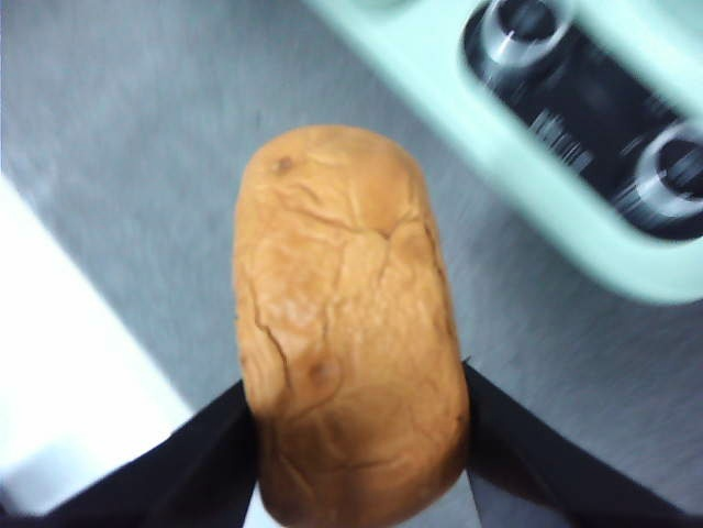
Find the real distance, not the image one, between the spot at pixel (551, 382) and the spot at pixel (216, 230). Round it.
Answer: 21 cm
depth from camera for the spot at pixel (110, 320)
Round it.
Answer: 30 cm
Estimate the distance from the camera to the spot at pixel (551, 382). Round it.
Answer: 26 cm
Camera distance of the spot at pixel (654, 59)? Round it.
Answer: 21 cm
